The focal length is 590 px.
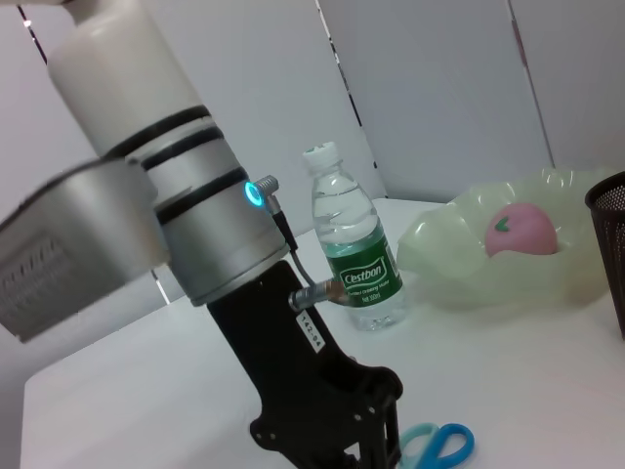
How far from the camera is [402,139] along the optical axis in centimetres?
88.7

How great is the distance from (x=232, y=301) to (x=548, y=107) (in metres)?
0.447

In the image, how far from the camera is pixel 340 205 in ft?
1.715

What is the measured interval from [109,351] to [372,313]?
41.9 centimetres

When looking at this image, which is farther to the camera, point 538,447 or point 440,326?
point 440,326

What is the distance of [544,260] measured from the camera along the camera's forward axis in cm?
46.5

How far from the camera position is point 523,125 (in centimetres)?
64.7

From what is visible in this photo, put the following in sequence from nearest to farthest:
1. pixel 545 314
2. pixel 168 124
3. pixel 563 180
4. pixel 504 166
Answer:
pixel 168 124
pixel 545 314
pixel 563 180
pixel 504 166

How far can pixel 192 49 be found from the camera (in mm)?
865

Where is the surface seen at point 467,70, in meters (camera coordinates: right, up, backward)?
(0.171, 0.191, -0.689)

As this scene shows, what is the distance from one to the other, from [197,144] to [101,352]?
60.8cm

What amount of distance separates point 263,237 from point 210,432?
0.272 m

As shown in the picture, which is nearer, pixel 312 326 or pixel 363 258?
pixel 312 326

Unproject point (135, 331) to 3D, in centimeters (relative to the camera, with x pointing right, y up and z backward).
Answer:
(-25.8, -13.4, -83.4)

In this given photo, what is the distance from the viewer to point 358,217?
0.525 metres

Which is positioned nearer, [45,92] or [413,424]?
[413,424]

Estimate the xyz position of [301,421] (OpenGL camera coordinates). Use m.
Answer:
(-0.009, -0.093, -0.298)

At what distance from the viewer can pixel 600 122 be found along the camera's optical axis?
0.557m

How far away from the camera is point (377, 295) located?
1.771ft

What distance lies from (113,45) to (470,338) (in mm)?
350

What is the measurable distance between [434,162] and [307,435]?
605mm

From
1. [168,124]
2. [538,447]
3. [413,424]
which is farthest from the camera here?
[413,424]

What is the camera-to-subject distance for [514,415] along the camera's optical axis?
37.9 cm
